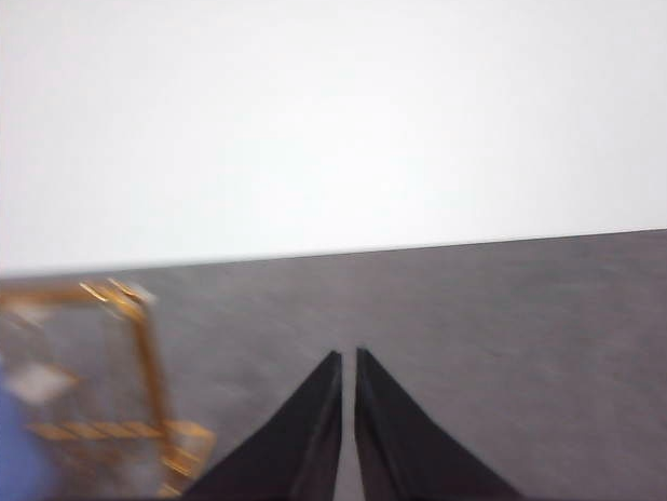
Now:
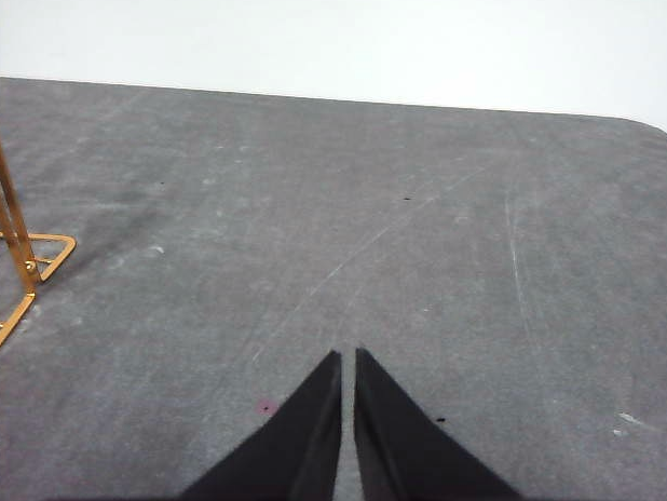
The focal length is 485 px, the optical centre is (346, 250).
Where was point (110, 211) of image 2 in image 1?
[236, 398]
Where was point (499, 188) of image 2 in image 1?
[585, 333]
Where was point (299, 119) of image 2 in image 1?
[383, 274]
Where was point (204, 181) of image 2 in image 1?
[309, 356]
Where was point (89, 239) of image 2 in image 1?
[223, 431]
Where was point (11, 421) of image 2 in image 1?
out of view
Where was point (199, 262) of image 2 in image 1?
hidden
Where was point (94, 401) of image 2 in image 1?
out of view
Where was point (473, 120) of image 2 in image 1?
[548, 252]
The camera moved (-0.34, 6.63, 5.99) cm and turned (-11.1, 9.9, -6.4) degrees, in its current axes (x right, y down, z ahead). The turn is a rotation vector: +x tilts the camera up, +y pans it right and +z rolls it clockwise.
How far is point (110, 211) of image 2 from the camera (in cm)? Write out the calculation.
Same point in image 1: (236, 398)
Lens distortion: small
Corrected for the turn = (236, 398) rotated by (11.1, -9.9, 6.4) degrees = (138, 287)
Disparity in y = 287 − 211 = 76 px
Pixels from centre = 287 − 250 = 37 px
Depth = (focal length × move down − pixels from centre × move ahead) ÷ disparity = (485 × 6.63 − 37 × 5.99) ÷ 76 = (3215.55 − 221.63) ÷ 76 = 2993.92 ÷ 76 = 39.4 cm
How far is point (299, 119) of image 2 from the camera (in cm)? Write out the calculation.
Same point in image 1: (383, 274)
Lens distortion: small
Corrected for the turn = (383, 274) rotated by (11.1, -9.9, 6.4) degrees = (301, 179)
Disparity in y = 179 − 119 = 60 px
Pixels from centre = 179 − 250 = -71 px
Depth = (focal length × move down − pixels from centre × move ahead) ÷ disparity = (485 × 6.63 − (-71) × 5.99) ÷ 60 = (3215.55 − (-425.29)) ÷ 60 = 3640.84 ÷ 60 = 60.7 cm
